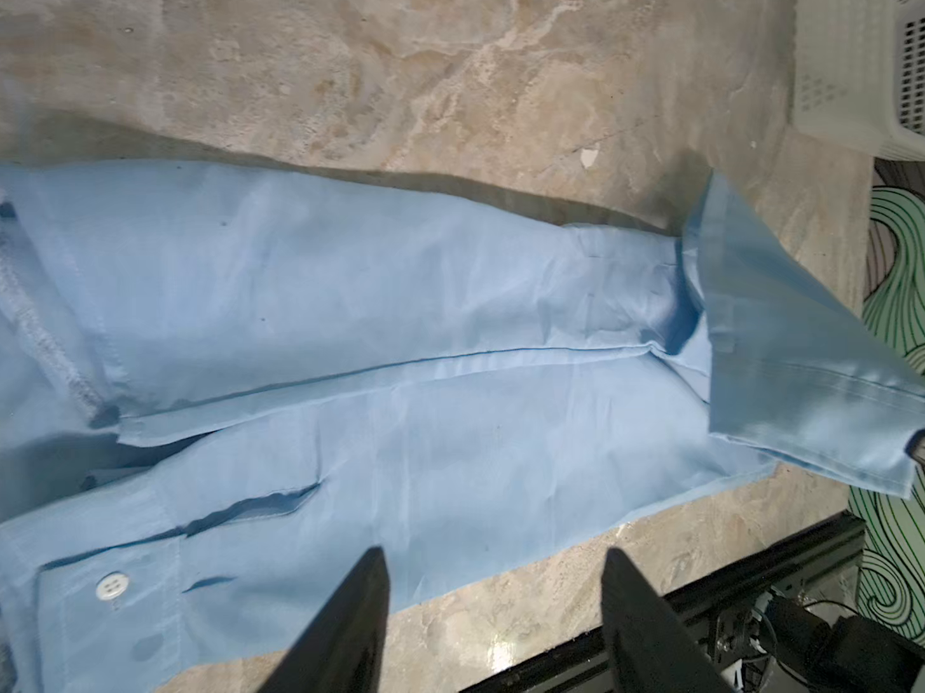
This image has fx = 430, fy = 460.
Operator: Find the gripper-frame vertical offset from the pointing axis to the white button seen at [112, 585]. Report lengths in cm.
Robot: down by 10.4 cm
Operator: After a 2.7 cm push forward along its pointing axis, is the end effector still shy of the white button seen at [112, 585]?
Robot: yes
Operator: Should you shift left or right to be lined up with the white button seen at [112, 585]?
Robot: left
